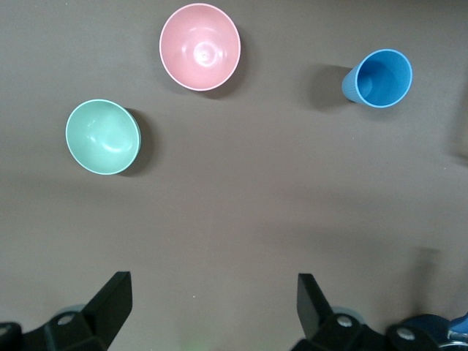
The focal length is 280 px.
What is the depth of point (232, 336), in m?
0.645
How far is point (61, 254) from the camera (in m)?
0.622
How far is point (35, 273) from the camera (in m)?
0.636
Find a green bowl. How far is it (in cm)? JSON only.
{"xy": [102, 137], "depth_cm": 55.6}
